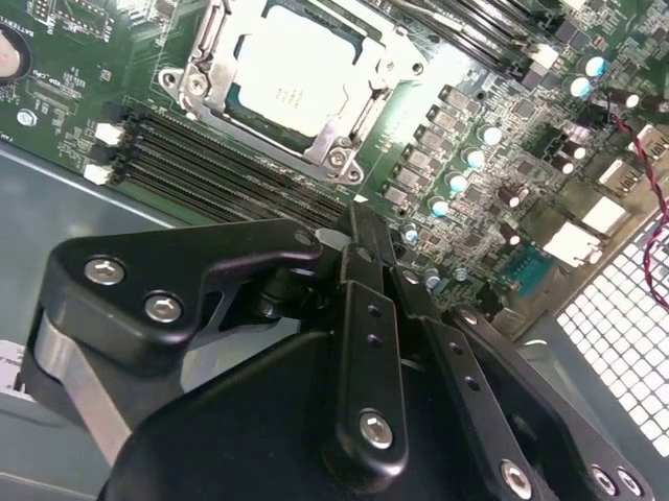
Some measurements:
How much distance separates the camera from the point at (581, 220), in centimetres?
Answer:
19.2 centimetres
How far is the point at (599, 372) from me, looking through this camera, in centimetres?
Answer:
17.4 centimetres
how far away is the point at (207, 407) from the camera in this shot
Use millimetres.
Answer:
62 millimetres
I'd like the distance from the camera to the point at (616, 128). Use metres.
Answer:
0.197 metres
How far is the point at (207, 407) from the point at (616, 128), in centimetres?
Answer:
22.2 centimetres
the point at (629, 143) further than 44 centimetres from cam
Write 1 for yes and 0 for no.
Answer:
0
